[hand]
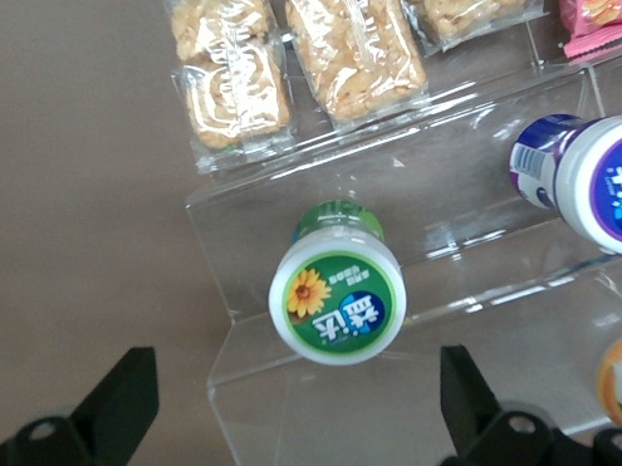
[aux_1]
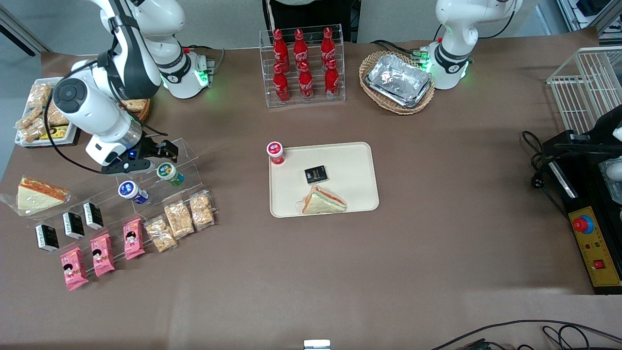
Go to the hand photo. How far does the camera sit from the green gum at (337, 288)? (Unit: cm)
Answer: 19.1 centimetres
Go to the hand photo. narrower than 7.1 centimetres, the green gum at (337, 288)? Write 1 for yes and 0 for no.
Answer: 1
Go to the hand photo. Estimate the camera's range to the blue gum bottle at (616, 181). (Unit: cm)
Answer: 18.4 centimetres
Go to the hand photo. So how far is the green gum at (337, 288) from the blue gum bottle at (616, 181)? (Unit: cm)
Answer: 11.5 centimetres
